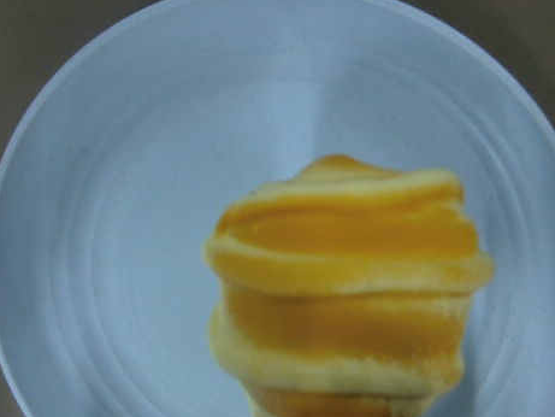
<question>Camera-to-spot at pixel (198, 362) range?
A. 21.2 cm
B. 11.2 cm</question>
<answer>A</answer>
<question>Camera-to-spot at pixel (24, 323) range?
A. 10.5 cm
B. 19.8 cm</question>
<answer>B</answer>
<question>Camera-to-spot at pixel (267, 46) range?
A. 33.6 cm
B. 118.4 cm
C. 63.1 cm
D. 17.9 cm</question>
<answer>D</answer>
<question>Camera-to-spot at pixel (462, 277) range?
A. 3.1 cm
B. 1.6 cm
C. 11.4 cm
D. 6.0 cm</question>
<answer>C</answer>
